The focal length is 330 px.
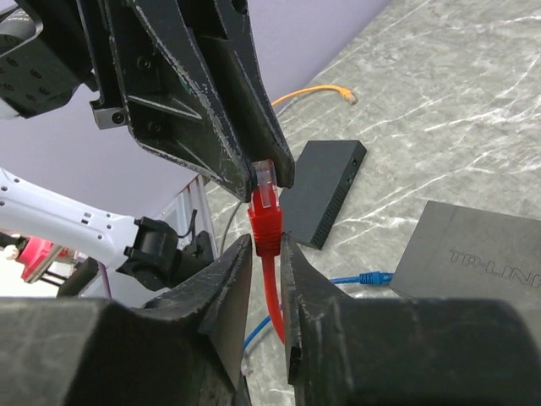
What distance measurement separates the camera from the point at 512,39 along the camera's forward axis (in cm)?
40.3

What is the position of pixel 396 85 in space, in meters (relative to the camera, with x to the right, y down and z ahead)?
(0.179, -0.173, 0.498)

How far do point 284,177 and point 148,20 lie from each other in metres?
0.077

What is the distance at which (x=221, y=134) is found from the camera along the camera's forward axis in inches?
4.85

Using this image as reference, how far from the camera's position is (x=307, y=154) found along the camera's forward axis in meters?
0.515

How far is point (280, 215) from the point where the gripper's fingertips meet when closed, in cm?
2.0

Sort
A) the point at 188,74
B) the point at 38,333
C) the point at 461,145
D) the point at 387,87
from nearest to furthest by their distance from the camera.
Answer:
the point at 38,333, the point at 188,74, the point at 461,145, the point at 387,87

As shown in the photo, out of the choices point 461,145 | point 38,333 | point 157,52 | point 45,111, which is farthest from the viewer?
point 461,145

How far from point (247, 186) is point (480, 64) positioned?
16.96 inches

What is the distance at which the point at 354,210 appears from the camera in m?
0.432

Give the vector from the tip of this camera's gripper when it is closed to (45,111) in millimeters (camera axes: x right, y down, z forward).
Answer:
(-173, -88, 104)

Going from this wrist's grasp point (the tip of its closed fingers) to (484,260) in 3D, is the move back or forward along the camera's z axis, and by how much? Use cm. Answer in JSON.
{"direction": "forward", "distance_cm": 13.1}

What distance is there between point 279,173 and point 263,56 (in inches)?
23.67

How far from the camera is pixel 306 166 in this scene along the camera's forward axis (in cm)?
50.2

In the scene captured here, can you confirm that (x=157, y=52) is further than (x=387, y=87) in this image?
No

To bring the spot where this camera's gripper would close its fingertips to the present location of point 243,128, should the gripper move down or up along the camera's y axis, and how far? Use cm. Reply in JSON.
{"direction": "up", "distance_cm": 4.9}

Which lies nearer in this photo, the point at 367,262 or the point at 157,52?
the point at 157,52

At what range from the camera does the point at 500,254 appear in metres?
0.275

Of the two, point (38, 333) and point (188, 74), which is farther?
point (188, 74)

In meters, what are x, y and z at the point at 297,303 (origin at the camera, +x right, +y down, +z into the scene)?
(0.005, 0.023, 0.075)

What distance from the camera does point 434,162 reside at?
1.275 ft

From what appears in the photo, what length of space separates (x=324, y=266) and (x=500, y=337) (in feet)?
1.296

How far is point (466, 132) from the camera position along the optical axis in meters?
0.382

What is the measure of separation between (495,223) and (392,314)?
313mm

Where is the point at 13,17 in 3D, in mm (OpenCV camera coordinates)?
(-180, -126, 226)

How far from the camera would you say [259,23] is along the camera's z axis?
2.057 ft

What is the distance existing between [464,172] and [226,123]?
1.060ft
